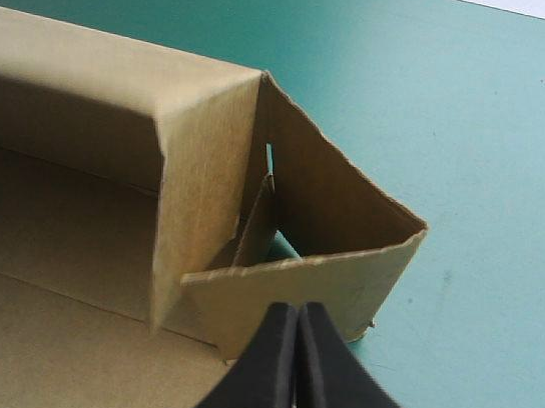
<question>Which way should the end effector shift to line up with the box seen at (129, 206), left or right?</question>
<answer>Left.</answer>
